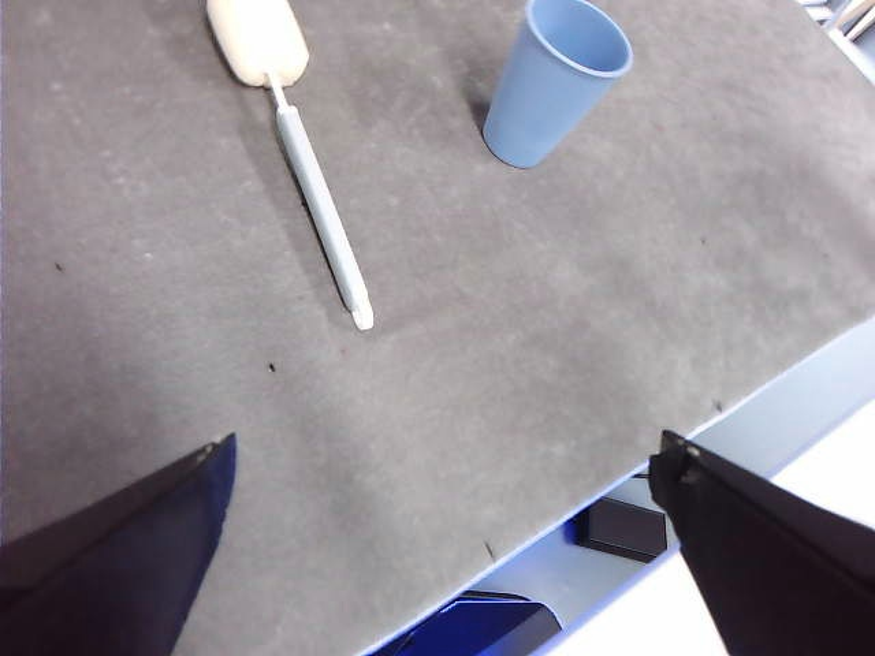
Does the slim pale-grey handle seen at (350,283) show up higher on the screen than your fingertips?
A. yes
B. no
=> A.
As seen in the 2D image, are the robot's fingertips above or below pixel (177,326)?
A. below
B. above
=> A.
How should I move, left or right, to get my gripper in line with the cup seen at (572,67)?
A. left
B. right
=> B.
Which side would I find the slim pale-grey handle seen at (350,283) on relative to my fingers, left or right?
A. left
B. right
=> A.
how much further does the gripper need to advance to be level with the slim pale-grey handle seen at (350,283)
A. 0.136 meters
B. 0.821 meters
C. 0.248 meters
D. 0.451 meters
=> C.
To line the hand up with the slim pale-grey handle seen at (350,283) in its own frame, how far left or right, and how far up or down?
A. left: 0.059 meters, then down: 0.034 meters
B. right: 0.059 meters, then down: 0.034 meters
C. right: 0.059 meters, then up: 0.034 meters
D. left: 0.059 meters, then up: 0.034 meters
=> A.
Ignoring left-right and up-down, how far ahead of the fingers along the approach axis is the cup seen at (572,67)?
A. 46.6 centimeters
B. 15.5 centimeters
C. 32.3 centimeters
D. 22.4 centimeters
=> C.
